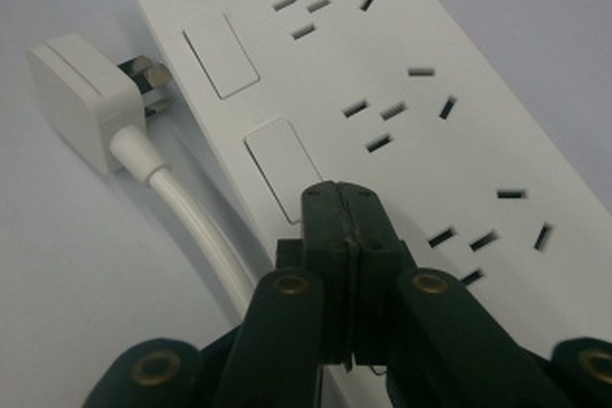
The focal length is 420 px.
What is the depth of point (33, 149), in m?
0.151
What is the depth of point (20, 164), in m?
0.149
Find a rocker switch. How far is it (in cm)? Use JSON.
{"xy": [281, 170], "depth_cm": 11.8}
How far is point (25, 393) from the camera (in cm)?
12.9
